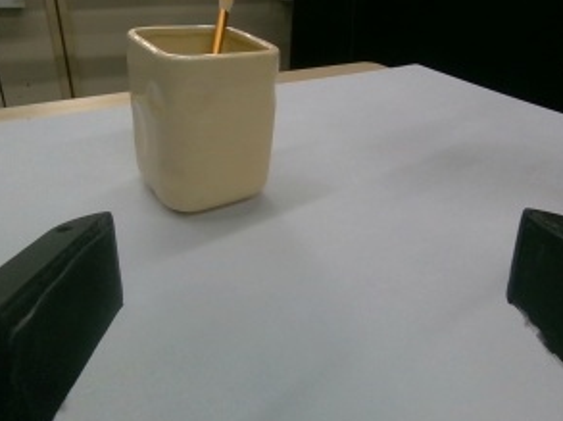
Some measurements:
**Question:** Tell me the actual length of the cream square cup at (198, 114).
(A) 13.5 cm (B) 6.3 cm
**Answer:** (A) 13.5 cm

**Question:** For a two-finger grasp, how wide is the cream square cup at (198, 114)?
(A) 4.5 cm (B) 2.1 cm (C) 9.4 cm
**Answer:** (C) 9.4 cm

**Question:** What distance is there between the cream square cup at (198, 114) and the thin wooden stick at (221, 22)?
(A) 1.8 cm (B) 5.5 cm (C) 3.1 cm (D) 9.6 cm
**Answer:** (D) 9.6 cm

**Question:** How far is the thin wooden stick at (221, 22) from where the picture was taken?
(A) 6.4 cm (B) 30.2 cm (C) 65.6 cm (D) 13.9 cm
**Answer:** (B) 30.2 cm

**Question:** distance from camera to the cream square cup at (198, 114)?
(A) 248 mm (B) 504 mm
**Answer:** (A) 248 mm

